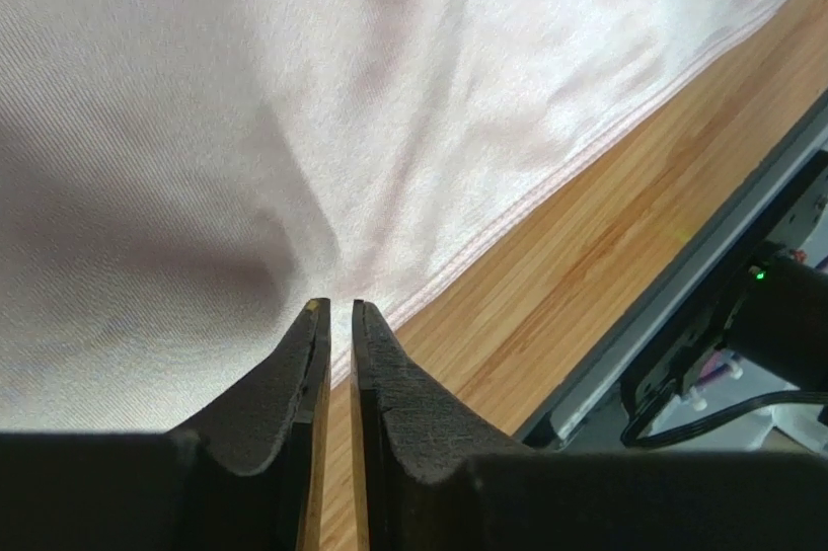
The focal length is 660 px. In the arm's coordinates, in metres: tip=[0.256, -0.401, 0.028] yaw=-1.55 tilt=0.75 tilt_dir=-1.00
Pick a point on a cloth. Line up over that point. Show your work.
Cloth: at (116, 102)
Spot straight below the gripper: (306, 289)
Offset right in the picture: about -0.039 m
Offset up in the picture: about 0.055 m
Picture right, in the arm's axes = (cos(yaw), sin(yaw)) = (cos(-1.55), sin(-1.55)) = (0.021, -1.000)
Picture up, in the arm's axes = (-sin(yaw), cos(yaw)) = (1.000, 0.021)
Move = offset right * picture right + offset up * picture up = -0.039 * (0.021, -1.000) + 0.055 * (1.000, 0.021) = (0.054, 0.040) m
Target = tip + move = (0.256, -0.401) + (0.054, 0.040) = (0.310, -0.361) m
Length of the move = sqrt(0.054^2 + 0.040^2) = 0.067 m
Lined up to begin with (within 0.02 m)? 0.067 >= 0.02, so no
